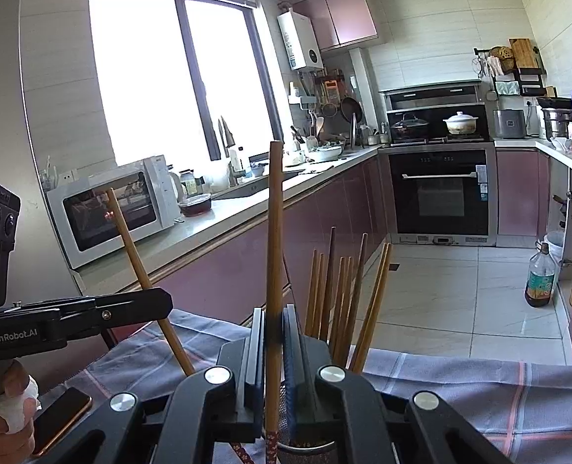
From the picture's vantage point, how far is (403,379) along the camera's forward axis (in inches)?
12.29

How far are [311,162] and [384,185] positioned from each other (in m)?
0.666

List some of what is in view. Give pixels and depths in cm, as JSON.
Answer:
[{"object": "microwave", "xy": [89, 218], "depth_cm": 75.7}, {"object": "floor", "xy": [508, 296], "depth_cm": 136.9}, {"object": "phone", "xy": [64, 412], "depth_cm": 31.2}]

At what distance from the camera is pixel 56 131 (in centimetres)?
90.7

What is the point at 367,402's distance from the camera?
6.5 cm

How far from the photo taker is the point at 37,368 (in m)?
0.399

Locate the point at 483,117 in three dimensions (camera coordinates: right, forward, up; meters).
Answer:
(1.560, 1.897, 0.910)

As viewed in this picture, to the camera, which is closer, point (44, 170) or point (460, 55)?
point (44, 170)

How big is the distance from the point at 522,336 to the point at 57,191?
1.921m

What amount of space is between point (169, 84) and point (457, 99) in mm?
2160

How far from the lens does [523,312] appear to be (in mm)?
1207

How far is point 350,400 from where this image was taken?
0.067m

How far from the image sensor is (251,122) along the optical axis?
2.141 meters

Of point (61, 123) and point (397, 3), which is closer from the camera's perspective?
point (61, 123)

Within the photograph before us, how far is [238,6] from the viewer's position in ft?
6.212

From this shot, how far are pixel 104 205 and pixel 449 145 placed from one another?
2065 millimetres

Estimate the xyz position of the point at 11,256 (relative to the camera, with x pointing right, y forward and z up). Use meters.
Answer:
(-0.486, 0.374, -0.039)

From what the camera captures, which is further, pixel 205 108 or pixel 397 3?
pixel 397 3
